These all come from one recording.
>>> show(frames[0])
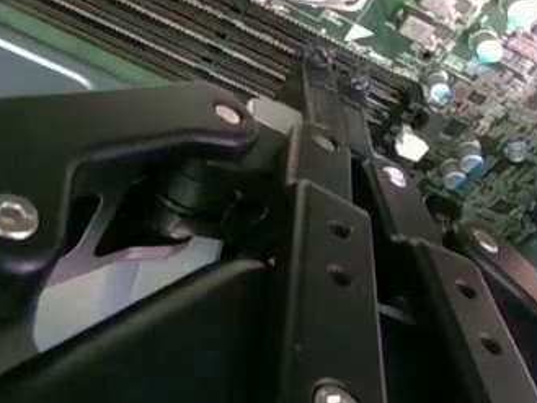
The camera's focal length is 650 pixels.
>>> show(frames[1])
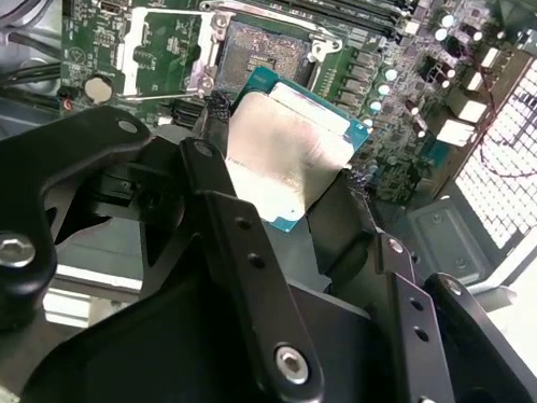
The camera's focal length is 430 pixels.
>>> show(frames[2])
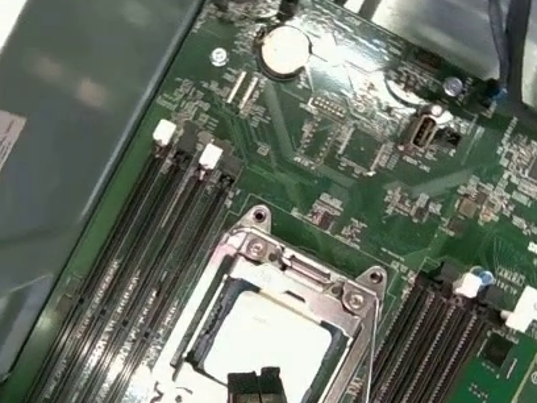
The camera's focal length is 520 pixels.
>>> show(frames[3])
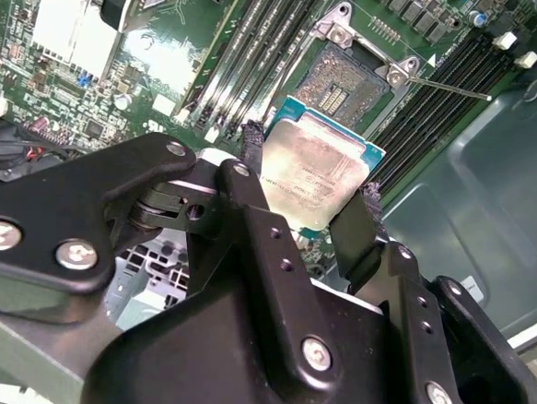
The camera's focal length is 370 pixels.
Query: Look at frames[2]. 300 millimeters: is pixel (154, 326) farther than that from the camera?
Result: no
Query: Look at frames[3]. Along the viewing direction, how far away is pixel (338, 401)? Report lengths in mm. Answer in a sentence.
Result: It's roughly 63 millimeters from the lens.
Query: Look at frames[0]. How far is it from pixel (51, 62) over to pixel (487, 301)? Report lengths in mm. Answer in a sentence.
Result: I get 162 millimeters.
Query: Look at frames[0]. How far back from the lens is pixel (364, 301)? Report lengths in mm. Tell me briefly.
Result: Close to 81 millimeters.
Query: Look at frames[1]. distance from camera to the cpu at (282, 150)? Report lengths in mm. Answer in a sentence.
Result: It's 144 millimeters away.
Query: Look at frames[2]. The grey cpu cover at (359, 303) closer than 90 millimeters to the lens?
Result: no
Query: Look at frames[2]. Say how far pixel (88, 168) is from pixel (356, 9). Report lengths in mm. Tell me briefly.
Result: Just about 141 millimeters.
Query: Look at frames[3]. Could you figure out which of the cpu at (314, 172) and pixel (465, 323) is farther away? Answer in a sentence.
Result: The cpu at (314, 172) is the farther one.
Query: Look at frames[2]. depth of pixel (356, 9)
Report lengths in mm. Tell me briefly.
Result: Looks like 240 millimeters.
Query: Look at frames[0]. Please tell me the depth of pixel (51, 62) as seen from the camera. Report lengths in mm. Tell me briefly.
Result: 206 millimeters or so.
